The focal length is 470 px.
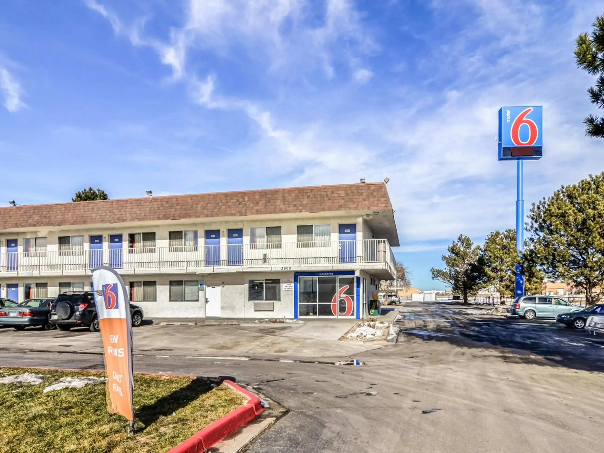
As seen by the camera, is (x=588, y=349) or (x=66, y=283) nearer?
(x=588, y=349)

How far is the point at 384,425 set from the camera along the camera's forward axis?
6456 mm

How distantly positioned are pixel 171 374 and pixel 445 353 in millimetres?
8122

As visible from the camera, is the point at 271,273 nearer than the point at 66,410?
No

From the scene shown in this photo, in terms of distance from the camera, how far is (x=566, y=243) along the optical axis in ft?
110

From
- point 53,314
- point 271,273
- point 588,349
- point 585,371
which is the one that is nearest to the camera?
point 585,371

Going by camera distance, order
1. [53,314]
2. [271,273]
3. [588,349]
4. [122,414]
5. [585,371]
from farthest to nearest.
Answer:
1. [271,273]
2. [53,314]
3. [588,349]
4. [585,371]
5. [122,414]

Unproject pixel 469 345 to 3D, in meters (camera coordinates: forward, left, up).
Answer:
(15.73, -5.62, -3.99)

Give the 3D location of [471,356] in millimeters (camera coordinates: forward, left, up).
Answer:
(13247, -4791, -3673)

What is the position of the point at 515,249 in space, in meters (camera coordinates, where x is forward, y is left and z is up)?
(40.29, -18.40, -1.95)

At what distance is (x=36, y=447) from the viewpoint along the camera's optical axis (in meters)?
5.19

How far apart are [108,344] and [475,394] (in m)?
6.17

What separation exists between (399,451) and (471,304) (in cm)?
5695

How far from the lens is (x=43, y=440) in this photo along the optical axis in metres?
5.40

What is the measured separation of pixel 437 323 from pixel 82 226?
826 inches

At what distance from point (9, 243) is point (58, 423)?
95.9 ft

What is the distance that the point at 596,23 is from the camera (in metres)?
9.15

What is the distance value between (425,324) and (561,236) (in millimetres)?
16394

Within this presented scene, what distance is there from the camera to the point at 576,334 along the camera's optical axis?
19.9 metres

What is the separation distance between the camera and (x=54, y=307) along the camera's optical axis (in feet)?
67.1

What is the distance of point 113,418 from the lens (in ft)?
20.6

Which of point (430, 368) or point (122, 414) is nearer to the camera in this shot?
point (122, 414)

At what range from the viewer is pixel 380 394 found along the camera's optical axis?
8.43 metres
